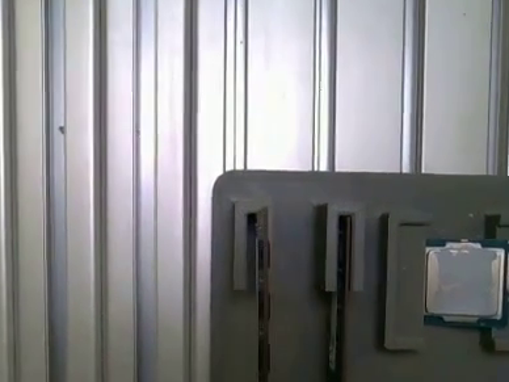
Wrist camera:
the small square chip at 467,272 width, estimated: 1.3 inches.
